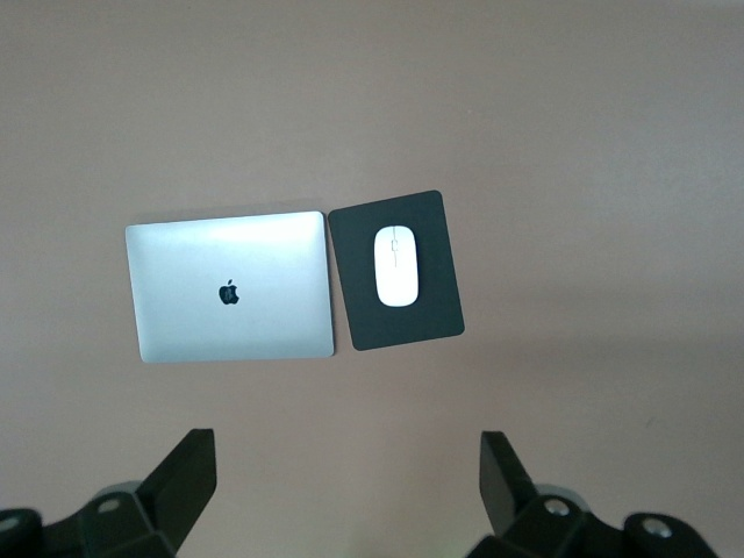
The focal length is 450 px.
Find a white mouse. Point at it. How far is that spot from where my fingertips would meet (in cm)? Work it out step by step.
Where the fingertips would meet: pixel (347, 454), depth: about 16.4 cm
White mouse: pixel (396, 264), depth: about 62.1 cm
Forward = object depth - fingertip depth = 62.1 - 16.4 = 45.7 cm
Right of the fingertips: about 4.0 cm
Down from the fingertips: about -8.9 cm
Distance = sqrt(forward^2 + right^2 + down^2) = sqrt(45.7^2 + 4.0^2 + (-8.9)^2) = 46.7 cm
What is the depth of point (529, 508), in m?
0.107
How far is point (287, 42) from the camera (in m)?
0.626
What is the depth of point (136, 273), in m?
0.680
